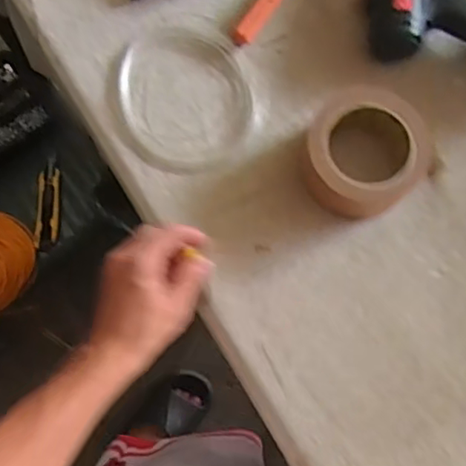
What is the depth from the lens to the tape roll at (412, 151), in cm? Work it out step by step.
Edges: (301, 152), (434, 152)
Real size across the view: about 12.5 cm
Apparent size = 434 - 301 = 133 px
Focal length: about 590 px
Distance = focal length * real size / apparent size = 590 * 12.5 / 133 = 55.5 cm
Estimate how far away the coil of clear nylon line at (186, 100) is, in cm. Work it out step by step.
Edges: (184, 28), (184, 173)
Real size across the view: about 14.5 cm
Apparent size = 173 - 28 = 145 px
Distance = focal length * real size / apparent size = 590 * 14.5 / 145 = 59.0 cm
